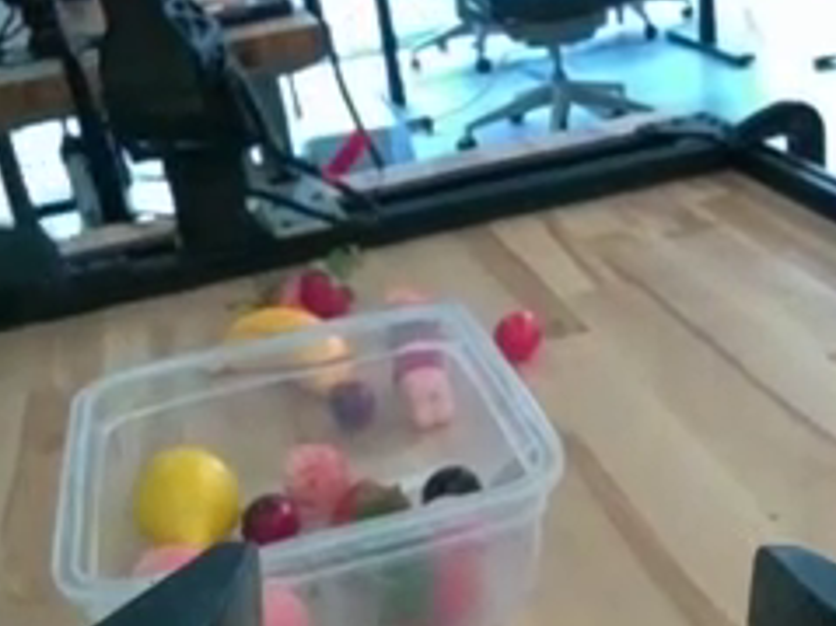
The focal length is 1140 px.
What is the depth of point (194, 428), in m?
0.483
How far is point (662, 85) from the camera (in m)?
3.572
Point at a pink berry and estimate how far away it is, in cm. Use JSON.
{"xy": [522, 316], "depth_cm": 60.3}
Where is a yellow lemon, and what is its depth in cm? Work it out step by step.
Location: (190, 487)
Endpoints: (134, 498), (239, 498)
Apparent size = 239 - 134 = 105 px
Physical size ≈ 4.0 cm
Depth = focal length · physical size / apparent size = 1140 · 4.0 / 105 = 43.4 cm
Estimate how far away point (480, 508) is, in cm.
35.1
